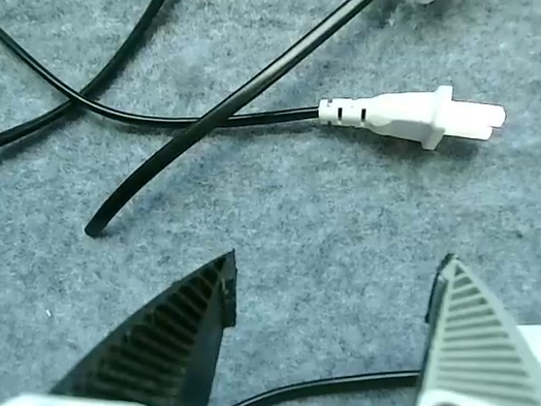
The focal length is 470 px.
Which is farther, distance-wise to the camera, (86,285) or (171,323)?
(86,285)

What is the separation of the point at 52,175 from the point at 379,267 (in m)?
0.122

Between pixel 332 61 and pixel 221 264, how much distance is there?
80mm

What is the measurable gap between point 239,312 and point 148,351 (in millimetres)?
74

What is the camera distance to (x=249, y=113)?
0.530 feet

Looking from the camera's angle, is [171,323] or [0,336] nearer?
[171,323]

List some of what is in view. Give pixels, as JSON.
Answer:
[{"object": "black cord", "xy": [312, 387]}]

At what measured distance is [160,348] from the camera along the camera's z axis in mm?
94

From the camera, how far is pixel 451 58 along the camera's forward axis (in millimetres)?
156

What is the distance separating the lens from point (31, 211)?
0.171 metres

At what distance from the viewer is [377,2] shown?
15.7cm

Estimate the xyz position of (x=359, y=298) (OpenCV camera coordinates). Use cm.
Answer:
(3.1, 3.3, 16.2)

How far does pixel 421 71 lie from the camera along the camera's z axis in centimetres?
15.7

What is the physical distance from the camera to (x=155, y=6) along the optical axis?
0.522ft

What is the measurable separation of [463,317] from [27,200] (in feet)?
0.492

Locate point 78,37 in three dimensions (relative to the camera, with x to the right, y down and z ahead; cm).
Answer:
(-6.8, -5.9, 16.6)

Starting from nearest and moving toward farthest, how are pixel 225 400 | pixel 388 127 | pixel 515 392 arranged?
pixel 515 392, pixel 388 127, pixel 225 400

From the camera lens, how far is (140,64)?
0.165m
